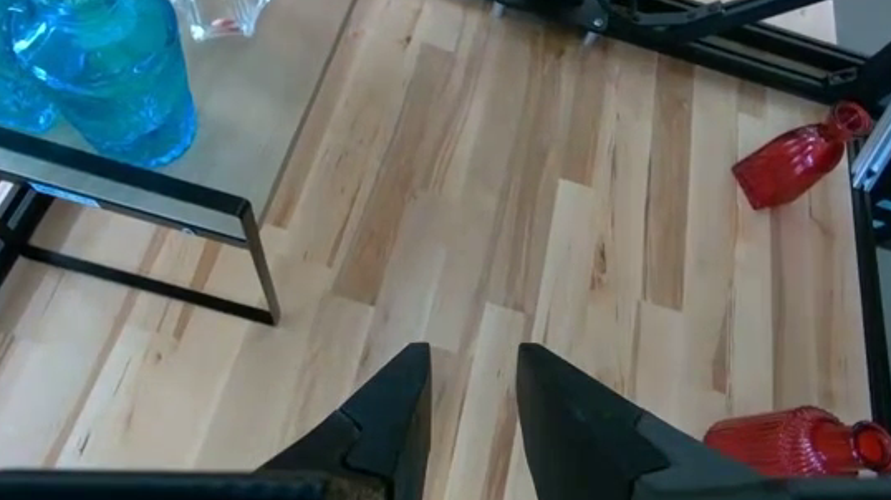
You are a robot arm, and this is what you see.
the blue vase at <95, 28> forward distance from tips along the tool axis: 151 mm
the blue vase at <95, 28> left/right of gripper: Left
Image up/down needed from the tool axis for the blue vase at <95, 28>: Up
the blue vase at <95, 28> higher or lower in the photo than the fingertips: Higher
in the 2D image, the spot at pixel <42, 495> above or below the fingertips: Below
